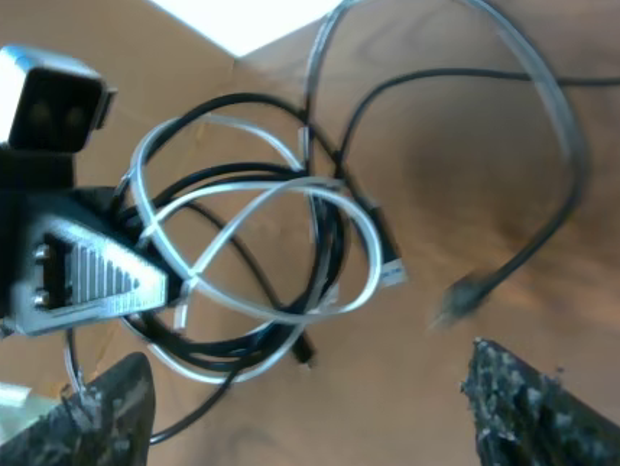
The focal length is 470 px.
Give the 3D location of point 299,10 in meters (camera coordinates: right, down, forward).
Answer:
(-0.016, -0.346, 0.722)

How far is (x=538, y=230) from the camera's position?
29.8 centimetres

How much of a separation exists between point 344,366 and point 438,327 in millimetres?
95

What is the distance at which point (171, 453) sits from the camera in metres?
0.569

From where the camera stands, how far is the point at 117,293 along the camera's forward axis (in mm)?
193

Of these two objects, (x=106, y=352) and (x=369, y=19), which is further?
(x=106, y=352)

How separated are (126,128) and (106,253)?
2.656 feet

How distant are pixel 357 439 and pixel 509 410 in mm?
298

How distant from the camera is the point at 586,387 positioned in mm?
245

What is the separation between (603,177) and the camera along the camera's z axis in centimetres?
27.9

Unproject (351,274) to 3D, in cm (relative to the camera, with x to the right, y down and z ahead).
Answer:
(3.8, 3.7, 42.7)

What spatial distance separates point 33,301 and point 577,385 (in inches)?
10.56

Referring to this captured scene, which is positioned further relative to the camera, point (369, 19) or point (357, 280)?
point (369, 19)

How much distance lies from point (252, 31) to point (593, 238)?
74.4 cm

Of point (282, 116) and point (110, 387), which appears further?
point (282, 116)

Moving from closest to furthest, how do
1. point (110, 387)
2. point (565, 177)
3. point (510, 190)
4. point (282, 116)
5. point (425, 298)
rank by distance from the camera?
1. point (110, 387)
2. point (565, 177)
3. point (510, 190)
4. point (425, 298)
5. point (282, 116)

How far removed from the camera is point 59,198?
213 mm

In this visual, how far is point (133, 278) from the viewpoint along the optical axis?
0.623 ft

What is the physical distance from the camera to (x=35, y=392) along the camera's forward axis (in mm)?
918

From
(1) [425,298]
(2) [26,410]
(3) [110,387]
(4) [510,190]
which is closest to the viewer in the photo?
(3) [110,387]

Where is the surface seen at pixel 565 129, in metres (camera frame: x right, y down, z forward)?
(0.169, -0.068, 0.311)

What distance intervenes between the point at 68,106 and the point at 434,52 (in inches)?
14.00

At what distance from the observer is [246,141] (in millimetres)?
768
